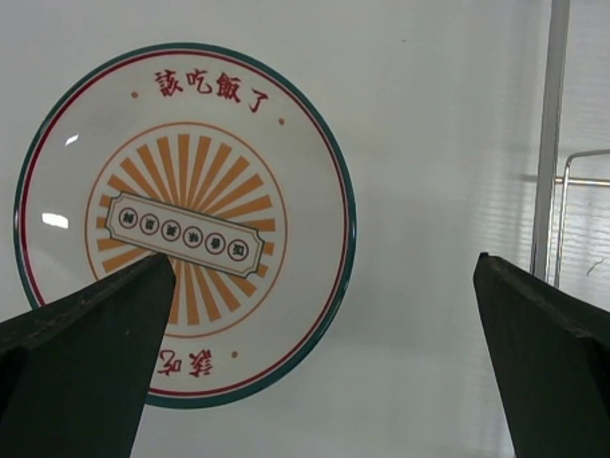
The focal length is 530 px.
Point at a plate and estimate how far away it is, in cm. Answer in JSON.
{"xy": [183, 150], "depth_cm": 30.2}
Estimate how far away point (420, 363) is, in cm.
28.7
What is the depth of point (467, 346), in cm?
28.2
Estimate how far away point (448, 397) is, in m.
0.284
